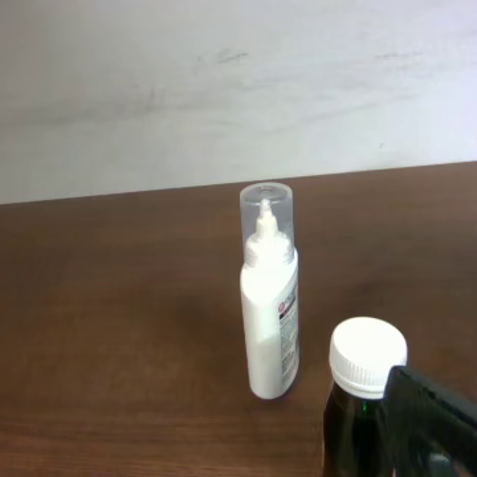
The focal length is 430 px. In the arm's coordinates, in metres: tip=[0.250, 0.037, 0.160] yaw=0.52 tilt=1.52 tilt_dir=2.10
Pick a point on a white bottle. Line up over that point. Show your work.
White bottle: pixel (269, 270)
Where the gripper would land: below the picture
Offset right in the picture ≈ 0.044 m
Offset up in the picture ≈ 0.139 m
Picture right, in the arm's axes = (cos(yaw), sin(yaw)) = (cos(0.52), sin(0.52)) = (0.868, 0.497)
Picture up, in the arm's axes = (-sin(yaw), cos(yaw)) = (-0.497, 0.868)
Move = offset right × picture right + offset up × picture up = 0.044 × (0.868, 0.497) + 0.139 × (-0.497, 0.868) = (-0.031, 0.143) m
Goal = tip + move = (0.250, 0.037) + (-0.031, 0.143) = (0.219, 0.180) m
Distance to move = √((-0.031)² + 0.143²) = 0.146 m
Already lined up (within 0.02 m)? 0.146 ≥ 0.02, so no
